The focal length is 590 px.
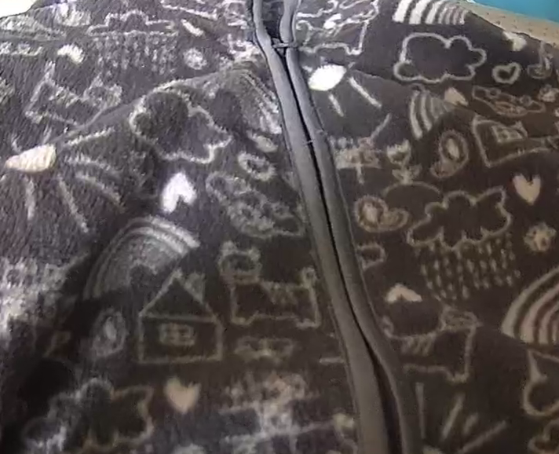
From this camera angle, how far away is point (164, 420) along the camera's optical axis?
150mm

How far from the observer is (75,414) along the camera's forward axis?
0.484 ft

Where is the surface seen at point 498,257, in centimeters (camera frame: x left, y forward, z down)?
(-8.3, 21.0, 0.9)

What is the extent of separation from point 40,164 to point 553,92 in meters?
0.240

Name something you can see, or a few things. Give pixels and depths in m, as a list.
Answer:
- dark grey fleece jacket (236, 258): 0.189 m

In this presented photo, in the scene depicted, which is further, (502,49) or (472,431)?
(502,49)

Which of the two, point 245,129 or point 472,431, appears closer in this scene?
point 472,431

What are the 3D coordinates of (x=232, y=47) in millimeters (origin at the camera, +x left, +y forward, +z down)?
(20, 247, -79)

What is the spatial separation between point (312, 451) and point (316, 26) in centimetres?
20.4

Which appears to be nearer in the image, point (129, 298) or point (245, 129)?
point (129, 298)

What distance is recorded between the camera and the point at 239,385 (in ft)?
0.525

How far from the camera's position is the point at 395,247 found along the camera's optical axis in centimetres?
20.7

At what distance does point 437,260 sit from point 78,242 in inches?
4.89

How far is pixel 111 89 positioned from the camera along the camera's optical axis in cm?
20.6

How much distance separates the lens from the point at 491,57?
268 mm

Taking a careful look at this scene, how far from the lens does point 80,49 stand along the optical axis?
20.4 centimetres

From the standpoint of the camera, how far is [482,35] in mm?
266

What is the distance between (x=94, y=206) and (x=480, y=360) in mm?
126
